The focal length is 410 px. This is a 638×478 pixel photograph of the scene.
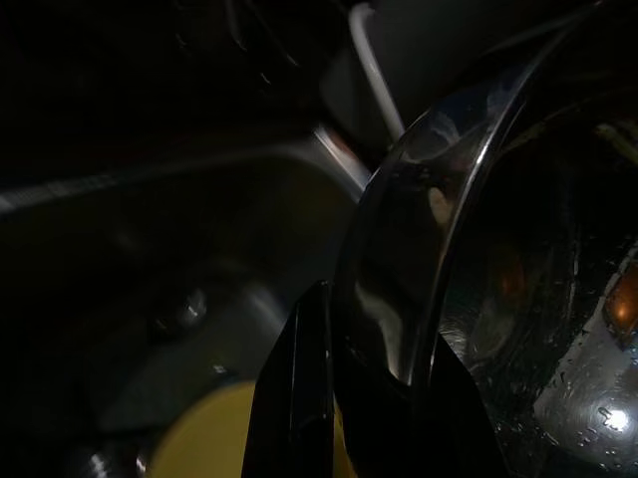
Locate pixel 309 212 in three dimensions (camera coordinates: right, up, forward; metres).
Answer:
(-0.007, 0.020, 0.440)

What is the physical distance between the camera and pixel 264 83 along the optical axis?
0.41m

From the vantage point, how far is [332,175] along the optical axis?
0.43 metres

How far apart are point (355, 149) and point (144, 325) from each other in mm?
290

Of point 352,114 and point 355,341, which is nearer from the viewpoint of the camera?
point 355,341

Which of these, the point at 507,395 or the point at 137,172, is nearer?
the point at 507,395

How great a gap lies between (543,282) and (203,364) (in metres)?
0.36

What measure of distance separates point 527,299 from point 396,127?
0.29 meters

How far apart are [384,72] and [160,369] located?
0.37 meters

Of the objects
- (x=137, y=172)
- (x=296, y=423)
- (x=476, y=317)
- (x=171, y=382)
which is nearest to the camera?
(x=296, y=423)

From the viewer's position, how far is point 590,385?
0.15m

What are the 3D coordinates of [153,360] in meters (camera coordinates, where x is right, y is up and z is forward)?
(-0.158, -0.126, 0.388)

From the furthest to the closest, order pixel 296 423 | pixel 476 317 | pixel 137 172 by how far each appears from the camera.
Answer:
pixel 137 172
pixel 476 317
pixel 296 423

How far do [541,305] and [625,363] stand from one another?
1.56 inches

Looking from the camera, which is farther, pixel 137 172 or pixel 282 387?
pixel 137 172

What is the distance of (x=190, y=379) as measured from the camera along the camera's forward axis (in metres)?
0.40

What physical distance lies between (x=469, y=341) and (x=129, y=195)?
241mm

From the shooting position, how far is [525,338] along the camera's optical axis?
143 mm

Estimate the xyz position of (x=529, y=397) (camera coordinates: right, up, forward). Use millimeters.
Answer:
(77, -60, 143)

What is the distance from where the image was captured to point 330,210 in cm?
43.8

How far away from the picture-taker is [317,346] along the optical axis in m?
0.07

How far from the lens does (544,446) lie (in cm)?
14.3

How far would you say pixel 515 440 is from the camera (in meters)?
0.14
